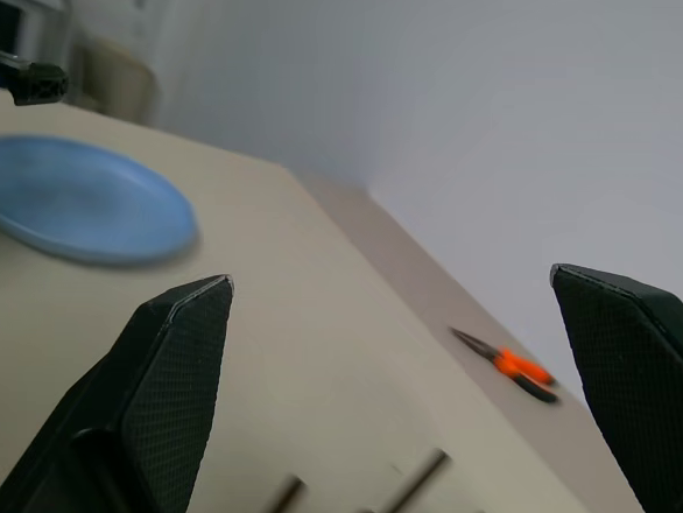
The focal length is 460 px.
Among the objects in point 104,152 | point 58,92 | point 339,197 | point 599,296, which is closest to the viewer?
point 599,296

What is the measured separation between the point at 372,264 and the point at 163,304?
59.3cm

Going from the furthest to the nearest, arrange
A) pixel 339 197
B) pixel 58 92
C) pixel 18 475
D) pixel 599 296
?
1. pixel 339 197
2. pixel 58 92
3. pixel 599 296
4. pixel 18 475

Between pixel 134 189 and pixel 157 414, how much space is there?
1.560ft

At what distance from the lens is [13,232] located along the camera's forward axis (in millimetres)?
347

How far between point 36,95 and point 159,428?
13.68 inches

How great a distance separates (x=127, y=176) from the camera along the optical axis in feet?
1.63

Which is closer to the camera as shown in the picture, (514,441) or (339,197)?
(514,441)

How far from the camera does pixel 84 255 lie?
365mm

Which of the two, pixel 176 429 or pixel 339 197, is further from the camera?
pixel 339 197

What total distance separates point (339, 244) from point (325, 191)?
19.8cm

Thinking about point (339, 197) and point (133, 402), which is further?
point (339, 197)

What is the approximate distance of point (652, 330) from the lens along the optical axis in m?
0.07

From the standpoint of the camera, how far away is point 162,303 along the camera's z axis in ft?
0.25

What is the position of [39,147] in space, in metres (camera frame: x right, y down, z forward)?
(-0.296, -0.107, 0.451)

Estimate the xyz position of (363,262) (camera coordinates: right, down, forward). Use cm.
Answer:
(3.1, 0.9, 65.2)

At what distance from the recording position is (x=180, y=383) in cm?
7.3

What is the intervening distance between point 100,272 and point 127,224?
0.07m

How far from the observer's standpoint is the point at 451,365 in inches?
20.59

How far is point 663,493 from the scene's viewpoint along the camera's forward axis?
0.07m

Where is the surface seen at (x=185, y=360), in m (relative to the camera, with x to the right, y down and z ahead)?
(-0.025, 0.017, 0.075)

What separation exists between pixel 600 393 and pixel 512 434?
0.43 m

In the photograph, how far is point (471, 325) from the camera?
638 mm
